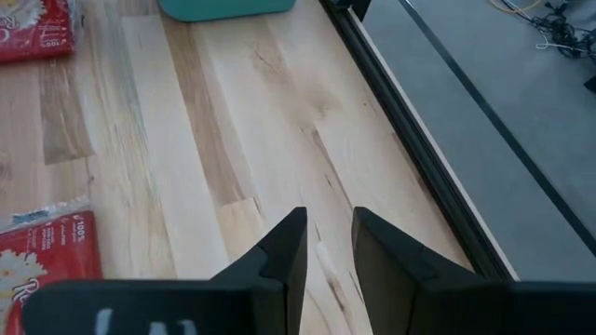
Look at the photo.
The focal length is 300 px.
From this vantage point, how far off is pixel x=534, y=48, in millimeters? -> Looks like 2006 mm.
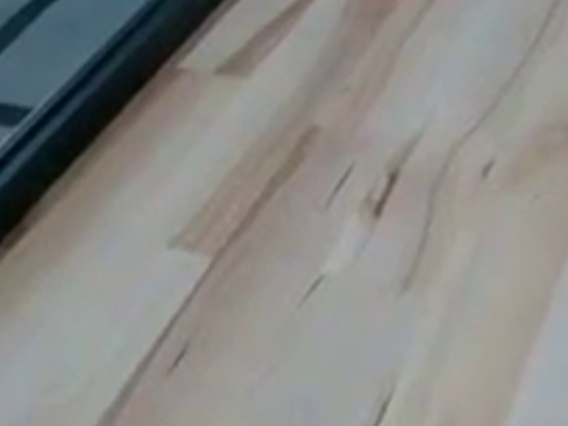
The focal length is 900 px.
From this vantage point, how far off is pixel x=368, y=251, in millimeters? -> Looks like 362 mm.
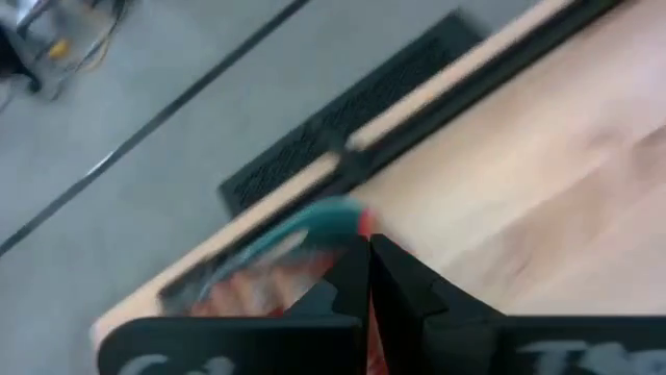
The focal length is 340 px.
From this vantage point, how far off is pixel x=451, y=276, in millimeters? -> Looks like 250 mm.
